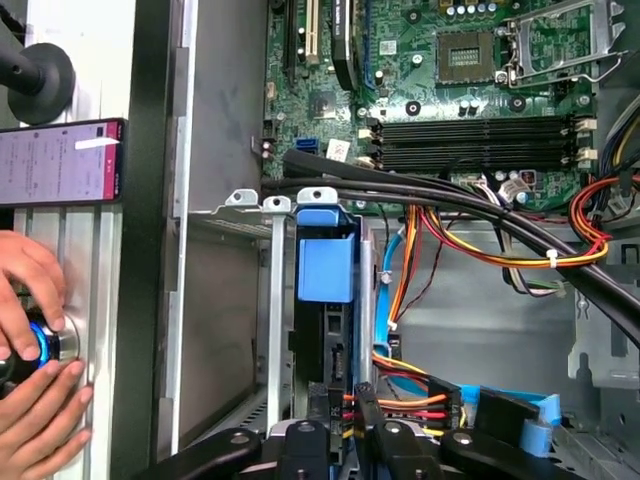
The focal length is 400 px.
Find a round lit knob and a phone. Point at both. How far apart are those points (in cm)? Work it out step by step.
Round lit knob: pixel (45, 341), depth: about 34.7 cm
Phone: pixel (60, 161), depth: about 37.3 cm
Offset across the image: about 16.5 cm
Depth offset = 37.3 - 34.7 = 2.6 cm
Distance = sqrt(offset across the image^2 + depth offset^2) = sqrt(16.5^2 + 2.6^2) = 16.7 cm
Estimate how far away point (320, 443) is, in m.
0.10
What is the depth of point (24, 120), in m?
0.39
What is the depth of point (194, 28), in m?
0.18
